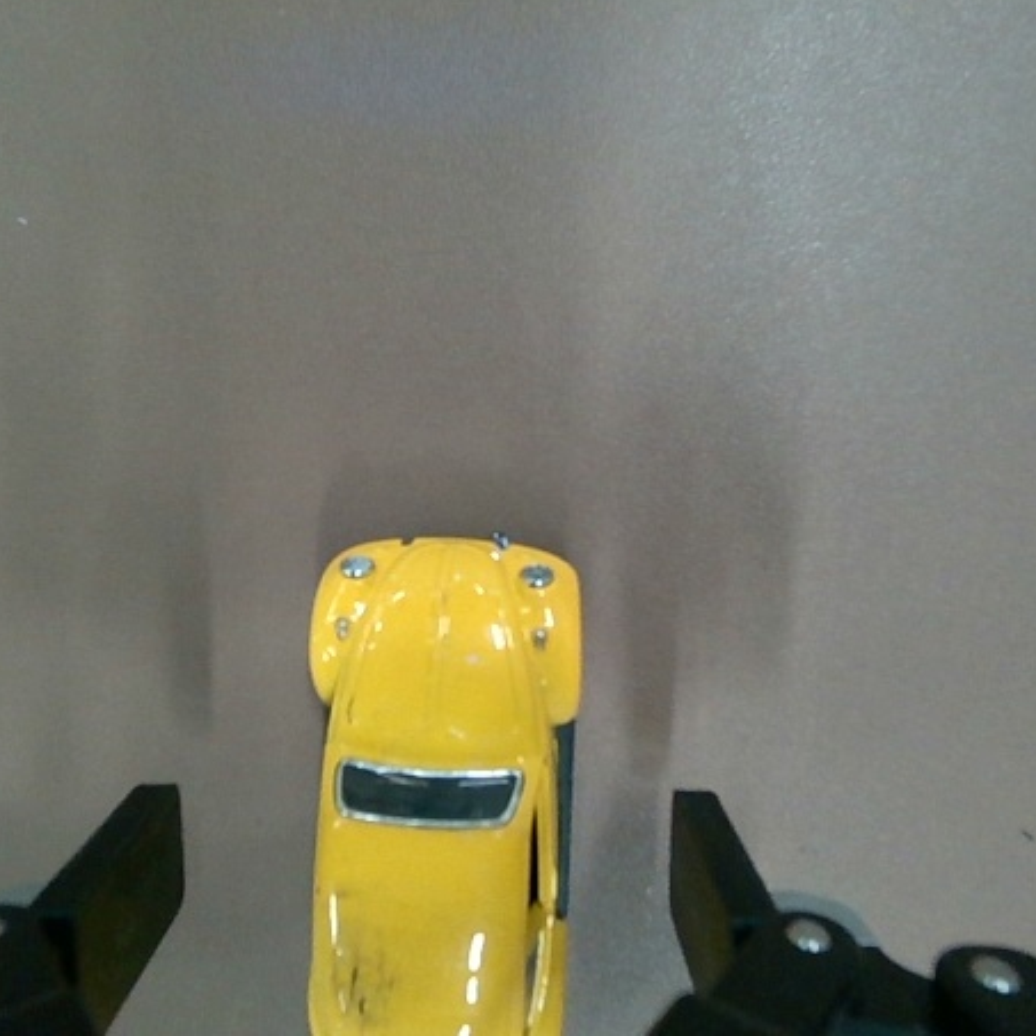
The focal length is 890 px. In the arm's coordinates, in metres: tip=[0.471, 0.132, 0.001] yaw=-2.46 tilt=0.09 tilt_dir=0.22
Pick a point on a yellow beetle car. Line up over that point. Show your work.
Yellow beetle car: pixel (444, 636)
Where the gripper would land: (434, 812)
Offset right in the picture ≈ 0.005 m
Offset up in the picture ≈ 0.037 m
Picture right, in the arm's axes = (cos(yaw), sin(yaw)) = (cos(-2.46), sin(-2.46)) = (-0.777, -0.630)
Picture up, in the arm's axes = (-sin(yaw), cos(yaw)) = (0.630, -0.777)
Move = offset right * picture right + offset up * picture up = 0.005 * (-0.777, -0.630) + 0.037 * (0.630, -0.777) = (0.019, -0.032) m
Target = tip + move = (0.471, 0.132) + (0.019, -0.032) = (0.490, 0.100) m
Length of the move = sqrt(0.019^2 + (-0.032)^2) = 0.037 m
Lined up already (within 0.02 m)? 0.037 >= 0.02, so no
